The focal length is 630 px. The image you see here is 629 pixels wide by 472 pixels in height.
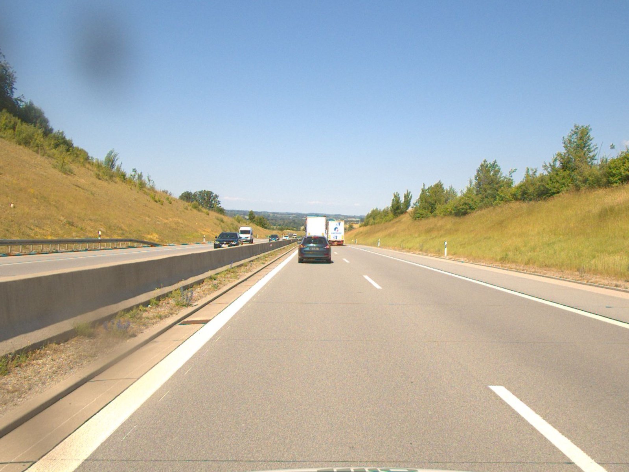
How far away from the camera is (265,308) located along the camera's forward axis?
13.2 metres

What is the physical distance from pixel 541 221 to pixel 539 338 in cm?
3467

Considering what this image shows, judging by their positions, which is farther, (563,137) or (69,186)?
(69,186)

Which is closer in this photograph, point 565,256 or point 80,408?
point 80,408

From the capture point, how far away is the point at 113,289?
35.9ft

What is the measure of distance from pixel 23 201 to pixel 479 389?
178ft

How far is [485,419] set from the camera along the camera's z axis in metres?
5.34

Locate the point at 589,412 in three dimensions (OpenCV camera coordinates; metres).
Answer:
(2.42, 1.49, 5.54)

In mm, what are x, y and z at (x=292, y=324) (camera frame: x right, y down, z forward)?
(-375, 1439, 10888)

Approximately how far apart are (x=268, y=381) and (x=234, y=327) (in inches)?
152

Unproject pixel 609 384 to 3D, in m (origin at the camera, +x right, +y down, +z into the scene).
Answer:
(3.09, 1.49, 6.58)

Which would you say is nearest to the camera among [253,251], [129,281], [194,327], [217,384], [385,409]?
[385,409]

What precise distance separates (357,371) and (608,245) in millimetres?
23807

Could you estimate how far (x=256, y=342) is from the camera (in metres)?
9.04

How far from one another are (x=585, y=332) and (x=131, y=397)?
24.5 feet

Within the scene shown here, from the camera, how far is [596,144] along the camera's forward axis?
4994 cm

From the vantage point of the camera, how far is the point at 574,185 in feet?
158

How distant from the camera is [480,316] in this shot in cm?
1220

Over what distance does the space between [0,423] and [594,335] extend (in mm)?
8378

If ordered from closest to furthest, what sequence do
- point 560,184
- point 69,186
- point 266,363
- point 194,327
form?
point 266,363
point 194,327
point 560,184
point 69,186

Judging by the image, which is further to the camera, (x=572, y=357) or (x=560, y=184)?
(x=560, y=184)

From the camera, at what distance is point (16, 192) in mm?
56288

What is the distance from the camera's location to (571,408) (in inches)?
222
